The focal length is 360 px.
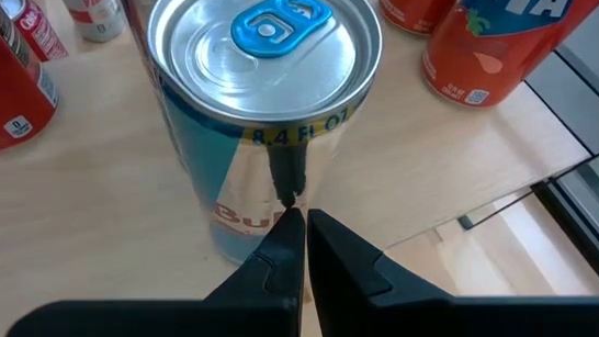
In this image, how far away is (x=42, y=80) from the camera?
0.188 meters

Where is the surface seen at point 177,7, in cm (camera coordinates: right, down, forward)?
(-2.8, -3.7, 7.8)

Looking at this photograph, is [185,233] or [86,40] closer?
[185,233]

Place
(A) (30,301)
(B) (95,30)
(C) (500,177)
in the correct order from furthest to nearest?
(B) (95,30), (C) (500,177), (A) (30,301)

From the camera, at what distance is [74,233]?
18.1cm

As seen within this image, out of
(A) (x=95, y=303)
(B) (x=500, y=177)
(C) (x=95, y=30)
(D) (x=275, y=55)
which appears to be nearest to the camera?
(A) (x=95, y=303)

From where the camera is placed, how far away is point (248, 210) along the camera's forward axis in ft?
0.344

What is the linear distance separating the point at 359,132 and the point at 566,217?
0.288m

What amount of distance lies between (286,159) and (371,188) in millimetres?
142

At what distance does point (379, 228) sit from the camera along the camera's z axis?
204 mm

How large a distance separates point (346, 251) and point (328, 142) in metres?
0.025

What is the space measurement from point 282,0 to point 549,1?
15.6 centimetres

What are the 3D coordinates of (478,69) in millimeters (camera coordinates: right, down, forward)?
(107, -59, 218)

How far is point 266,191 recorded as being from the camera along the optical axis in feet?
0.306

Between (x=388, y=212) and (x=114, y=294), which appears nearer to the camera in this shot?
(x=114, y=294)

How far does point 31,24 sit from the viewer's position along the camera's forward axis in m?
0.283

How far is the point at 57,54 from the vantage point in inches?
12.51

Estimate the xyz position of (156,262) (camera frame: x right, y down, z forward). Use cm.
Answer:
(-7.5, 4.9, 18.0)

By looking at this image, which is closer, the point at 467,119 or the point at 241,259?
the point at 241,259

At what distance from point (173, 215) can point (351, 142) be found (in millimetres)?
116

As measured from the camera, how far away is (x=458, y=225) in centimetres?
37.4

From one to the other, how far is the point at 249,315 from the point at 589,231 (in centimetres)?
44.8

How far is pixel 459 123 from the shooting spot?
0.807ft
